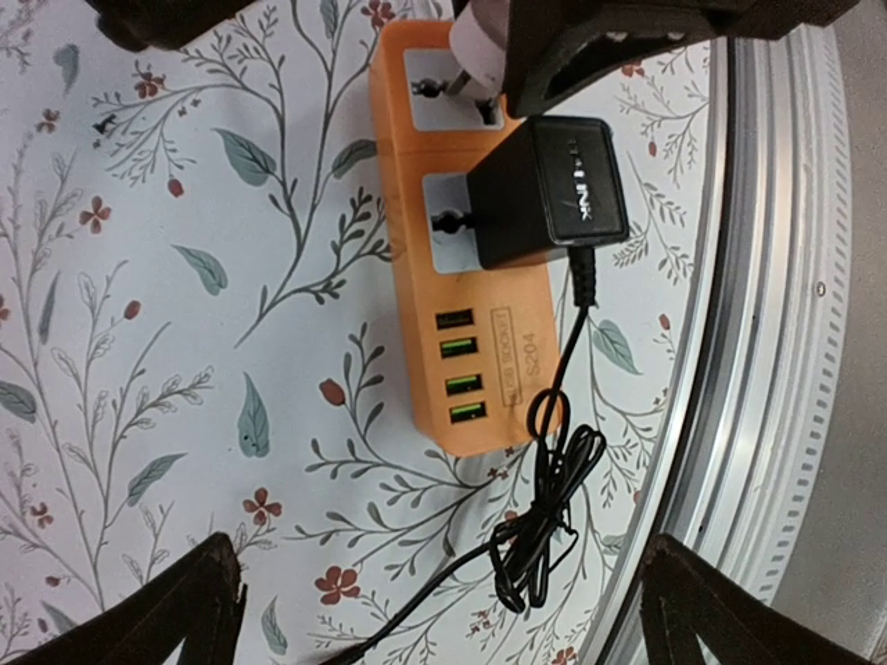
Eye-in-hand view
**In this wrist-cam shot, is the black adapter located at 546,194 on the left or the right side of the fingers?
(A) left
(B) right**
(B) right

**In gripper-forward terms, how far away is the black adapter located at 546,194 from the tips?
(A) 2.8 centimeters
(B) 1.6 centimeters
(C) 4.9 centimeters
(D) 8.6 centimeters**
(C) 4.9 centimeters

